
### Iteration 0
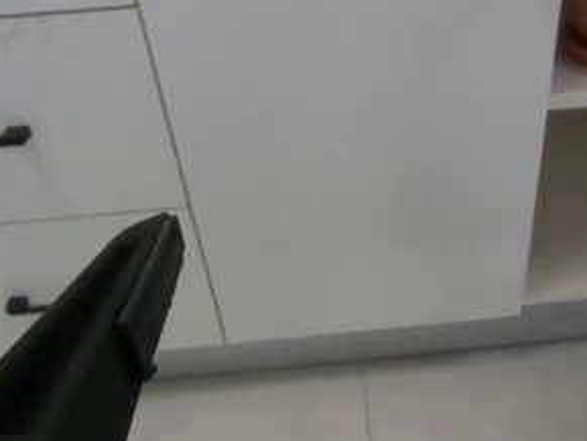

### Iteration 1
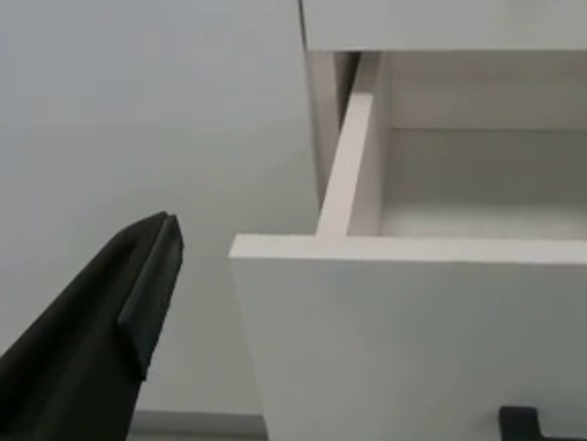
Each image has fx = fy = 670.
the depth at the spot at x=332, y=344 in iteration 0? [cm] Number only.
94.5

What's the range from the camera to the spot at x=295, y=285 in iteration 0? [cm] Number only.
83.0

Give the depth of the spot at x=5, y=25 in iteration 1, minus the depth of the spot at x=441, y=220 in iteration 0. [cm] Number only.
-20.5

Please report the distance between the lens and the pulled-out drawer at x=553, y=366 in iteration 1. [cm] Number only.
30.8

